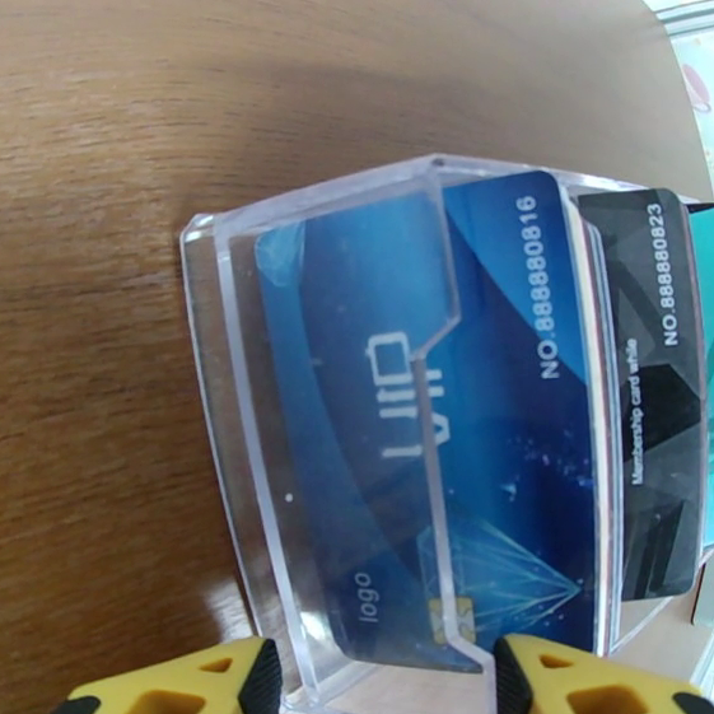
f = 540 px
In a horizontally flipped copy of this photo, which side of the black card seen at (652,407) would the dark blue card seen at (410,407) be on: left or right? Answer: Right.
Spin the picture a full turn in its own plane. Which side of the credit cards seen at (507,371) is the black card seen at (652,407) on then, left or right? Answer: Right.
If this photo were rotated 90 degrees counterclockwise, would the credit cards seen at (507,371) end up nearer the top or bottom? Answer: Top.
